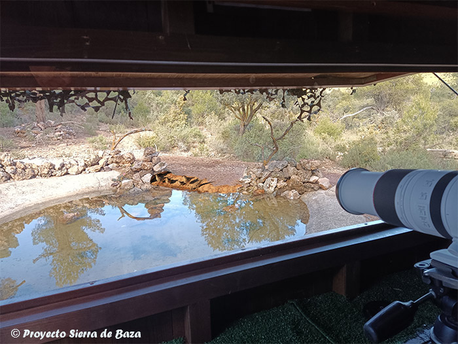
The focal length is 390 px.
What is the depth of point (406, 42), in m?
0.943
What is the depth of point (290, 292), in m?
1.012
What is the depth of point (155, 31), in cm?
81.1
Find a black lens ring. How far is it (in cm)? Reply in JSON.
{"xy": [438, 203], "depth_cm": 73.1}
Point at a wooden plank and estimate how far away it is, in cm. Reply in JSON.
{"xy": [347, 280], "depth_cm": 101.8}
